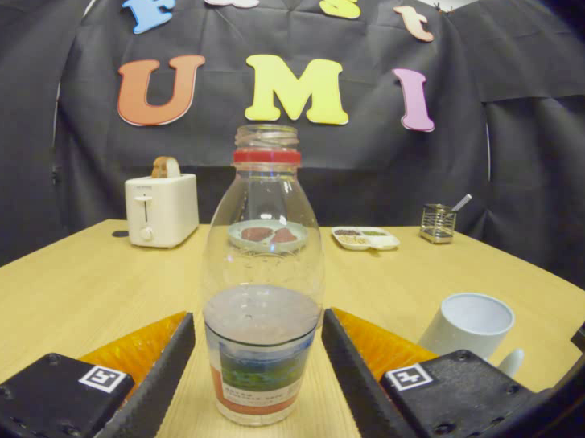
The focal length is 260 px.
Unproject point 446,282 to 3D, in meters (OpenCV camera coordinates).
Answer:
(0.272, 0.125, 0.390)

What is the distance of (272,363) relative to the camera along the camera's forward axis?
113 mm

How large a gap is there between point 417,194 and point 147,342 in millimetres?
1016

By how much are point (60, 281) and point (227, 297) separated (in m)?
0.376

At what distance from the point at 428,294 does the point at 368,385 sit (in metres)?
0.336

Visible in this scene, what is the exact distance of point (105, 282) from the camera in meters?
0.313

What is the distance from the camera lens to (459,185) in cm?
96.9

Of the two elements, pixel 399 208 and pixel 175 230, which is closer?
pixel 175 230

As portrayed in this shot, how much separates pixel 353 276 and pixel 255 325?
33.8 cm

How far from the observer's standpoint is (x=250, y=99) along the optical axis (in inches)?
30.14

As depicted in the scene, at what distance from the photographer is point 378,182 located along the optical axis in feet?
2.913

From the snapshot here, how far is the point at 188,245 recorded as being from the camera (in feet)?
1.767

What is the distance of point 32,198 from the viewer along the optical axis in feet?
1.796

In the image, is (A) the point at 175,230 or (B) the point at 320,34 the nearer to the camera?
(A) the point at 175,230

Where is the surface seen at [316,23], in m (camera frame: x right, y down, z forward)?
(0.135, -0.885, 0.765)

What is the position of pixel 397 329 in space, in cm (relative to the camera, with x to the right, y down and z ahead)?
(12.5, 14.5, 26.5)

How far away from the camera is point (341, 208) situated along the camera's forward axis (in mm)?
871

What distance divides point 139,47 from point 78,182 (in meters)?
0.629

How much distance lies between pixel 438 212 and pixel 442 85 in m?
0.734

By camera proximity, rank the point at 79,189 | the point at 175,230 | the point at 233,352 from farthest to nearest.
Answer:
the point at 79,189
the point at 175,230
the point at 233,352

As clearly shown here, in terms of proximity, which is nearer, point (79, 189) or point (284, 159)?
point (284, 159)

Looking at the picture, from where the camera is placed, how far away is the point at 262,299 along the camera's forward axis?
0.111 m

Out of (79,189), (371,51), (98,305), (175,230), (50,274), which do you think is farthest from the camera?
(371,51)
